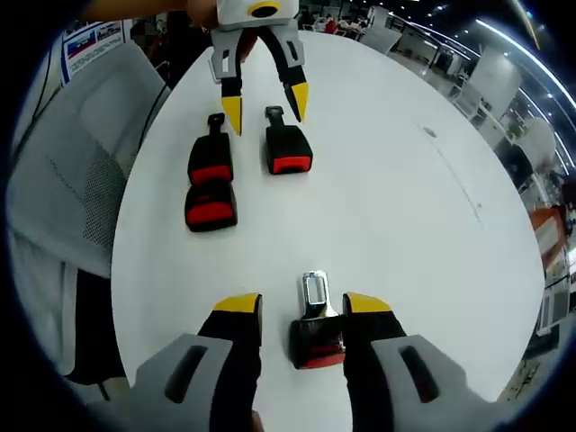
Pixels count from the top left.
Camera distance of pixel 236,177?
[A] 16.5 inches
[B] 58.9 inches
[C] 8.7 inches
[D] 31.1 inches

[C]

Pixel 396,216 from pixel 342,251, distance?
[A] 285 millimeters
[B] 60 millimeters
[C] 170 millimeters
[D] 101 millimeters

[D]

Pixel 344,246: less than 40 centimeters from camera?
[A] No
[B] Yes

[B]

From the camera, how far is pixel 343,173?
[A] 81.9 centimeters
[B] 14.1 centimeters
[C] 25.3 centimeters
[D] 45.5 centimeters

[C]

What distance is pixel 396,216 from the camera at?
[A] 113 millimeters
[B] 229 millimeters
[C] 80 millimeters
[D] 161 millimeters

[B]

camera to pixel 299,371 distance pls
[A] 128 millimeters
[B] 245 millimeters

[A]

